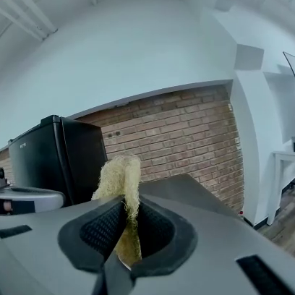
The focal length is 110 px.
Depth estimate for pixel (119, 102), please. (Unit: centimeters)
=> 76.7
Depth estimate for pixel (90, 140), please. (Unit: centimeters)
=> 50.4
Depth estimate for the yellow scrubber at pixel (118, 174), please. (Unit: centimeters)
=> 11.8
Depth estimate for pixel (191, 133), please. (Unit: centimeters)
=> 88.3
